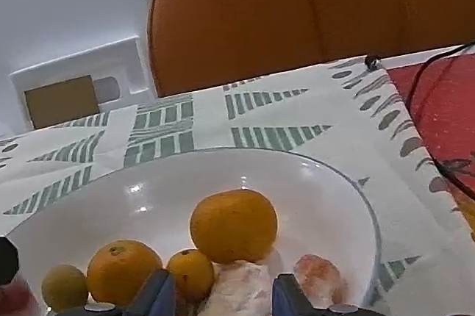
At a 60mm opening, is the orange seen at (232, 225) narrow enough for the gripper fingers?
Yes

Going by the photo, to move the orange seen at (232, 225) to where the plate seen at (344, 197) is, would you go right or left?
Right

